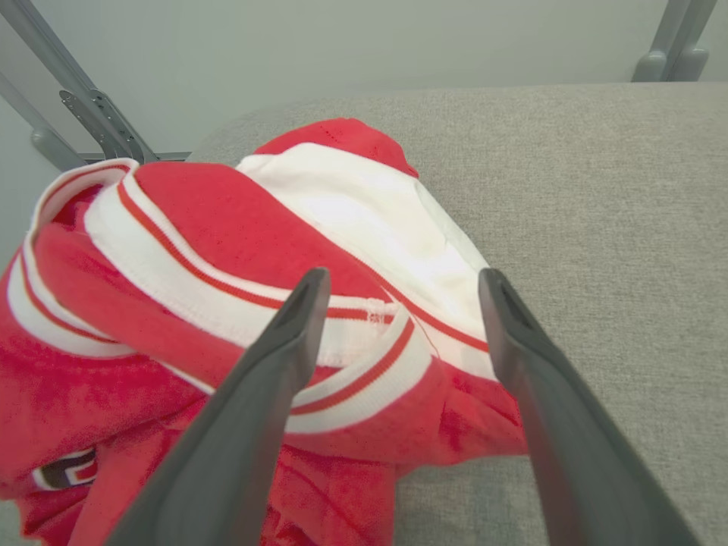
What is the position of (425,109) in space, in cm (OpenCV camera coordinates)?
(5.1, -13.7, 30.1)

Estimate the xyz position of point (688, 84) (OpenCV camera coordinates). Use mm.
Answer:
(263, -154, 268)

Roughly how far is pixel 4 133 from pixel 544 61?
82.8 centimetres

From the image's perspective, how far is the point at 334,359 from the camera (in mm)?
108

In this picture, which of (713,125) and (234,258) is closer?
(234,258)

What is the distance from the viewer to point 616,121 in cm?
24.9

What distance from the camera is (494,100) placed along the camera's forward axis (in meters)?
0.294

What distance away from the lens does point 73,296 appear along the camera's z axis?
4.45 inches

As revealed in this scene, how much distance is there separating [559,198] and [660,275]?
0.069m

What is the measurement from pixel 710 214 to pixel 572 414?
20.8cm

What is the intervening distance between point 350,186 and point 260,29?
56.1 cm

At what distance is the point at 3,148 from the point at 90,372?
683 millimetres

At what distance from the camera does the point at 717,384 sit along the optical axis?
143 millimetres

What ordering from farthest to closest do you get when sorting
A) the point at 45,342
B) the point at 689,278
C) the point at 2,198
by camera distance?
the point at 2,198, the point at 689,278, the point at 45,342

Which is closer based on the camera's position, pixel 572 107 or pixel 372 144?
pixel 372 144

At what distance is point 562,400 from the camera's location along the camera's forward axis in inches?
2.57

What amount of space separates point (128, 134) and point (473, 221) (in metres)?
0.826

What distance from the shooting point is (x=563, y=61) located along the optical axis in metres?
0.517

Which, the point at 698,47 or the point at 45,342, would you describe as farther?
the point at 698,47

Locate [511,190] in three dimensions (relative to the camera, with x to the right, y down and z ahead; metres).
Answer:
(0.093, -0.052, 0.224)

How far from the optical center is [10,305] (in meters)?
0.121

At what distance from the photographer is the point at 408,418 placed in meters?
0.104

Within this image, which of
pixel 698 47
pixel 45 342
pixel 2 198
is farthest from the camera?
pixel 2 198
